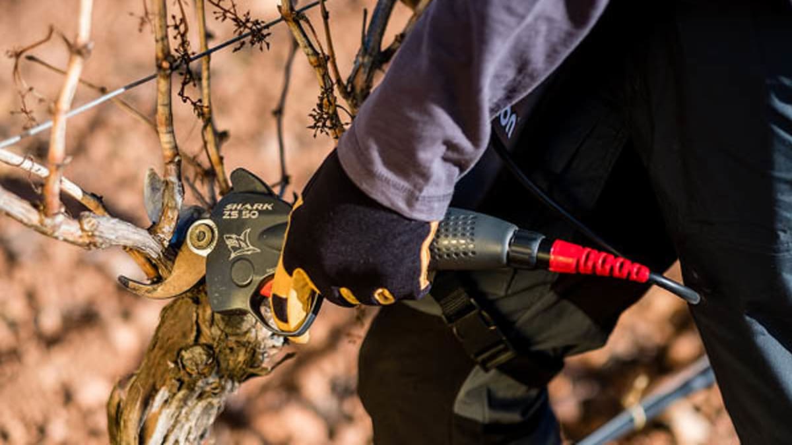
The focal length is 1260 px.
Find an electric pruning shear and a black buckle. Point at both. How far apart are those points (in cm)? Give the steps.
Electric pruning shear: at (261, 236), depth ~ 76.8 cm
Black buckle: at (476, 331), depth ~ 84.0 cm
Offset in the image plane ~ 15.0 cm
Depth offset = 84.0 - 76.8 = 7.2 cm
Total distance = sqrt(offset in the image plane**2 + depth offset**2) = sqrt(15.0**2 + 7.2**2) = 16.6 cm
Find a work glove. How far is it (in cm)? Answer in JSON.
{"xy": [347, 251], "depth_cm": 69.1}
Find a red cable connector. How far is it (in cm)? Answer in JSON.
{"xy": [593, 263], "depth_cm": 71.1}
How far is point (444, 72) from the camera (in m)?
0.635
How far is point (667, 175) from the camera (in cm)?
71.1
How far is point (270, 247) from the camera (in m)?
0.765
